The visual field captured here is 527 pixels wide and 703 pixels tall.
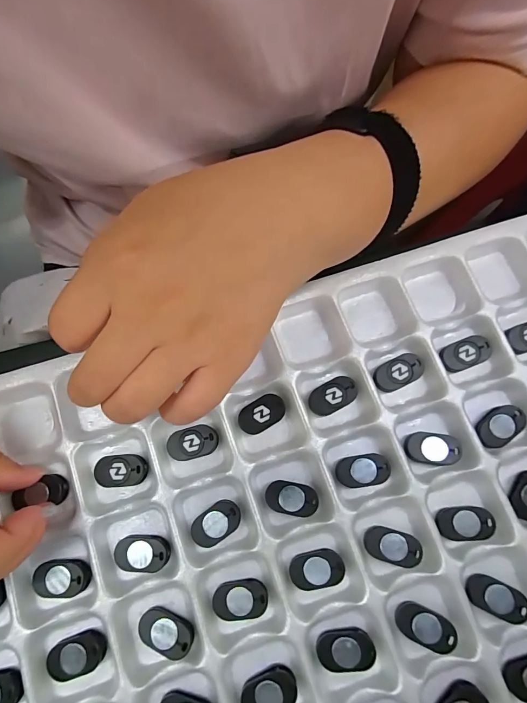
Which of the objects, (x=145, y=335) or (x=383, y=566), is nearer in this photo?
(x=145, y=335)

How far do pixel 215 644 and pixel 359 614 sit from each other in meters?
0.079

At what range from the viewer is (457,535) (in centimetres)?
20.6

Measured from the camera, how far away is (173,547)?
18.3 centimetres

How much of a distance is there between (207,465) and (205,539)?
0.040 meters

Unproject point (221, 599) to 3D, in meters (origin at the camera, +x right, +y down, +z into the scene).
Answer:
(-0.023, 0.133, 0.180)

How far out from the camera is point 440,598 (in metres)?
0.198

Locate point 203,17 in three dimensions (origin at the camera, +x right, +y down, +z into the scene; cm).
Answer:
(-2.9, -14.5, 17.8)

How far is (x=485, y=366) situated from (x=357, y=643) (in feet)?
0.588

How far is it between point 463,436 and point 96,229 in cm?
33.5

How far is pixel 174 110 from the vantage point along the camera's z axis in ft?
0.688

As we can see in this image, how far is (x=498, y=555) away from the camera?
208 millimetres

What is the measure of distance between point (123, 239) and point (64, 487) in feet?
0.465

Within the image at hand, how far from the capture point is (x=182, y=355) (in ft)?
0.499

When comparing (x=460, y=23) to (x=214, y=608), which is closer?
(x=214, y=608)

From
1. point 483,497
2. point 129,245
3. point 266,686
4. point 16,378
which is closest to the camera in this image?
point 129,245

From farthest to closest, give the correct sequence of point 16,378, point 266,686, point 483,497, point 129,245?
1. point 483,497
2. point 16,378
3. point 266,686
4. point 129,245

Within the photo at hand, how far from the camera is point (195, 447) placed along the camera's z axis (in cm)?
20.1

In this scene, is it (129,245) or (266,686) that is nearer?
(129,245)

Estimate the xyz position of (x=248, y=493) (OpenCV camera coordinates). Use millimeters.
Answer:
(-10, 80, 195)

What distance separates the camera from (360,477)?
8.21 inches

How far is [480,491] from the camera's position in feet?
0.714

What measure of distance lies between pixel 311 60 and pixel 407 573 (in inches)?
10.52
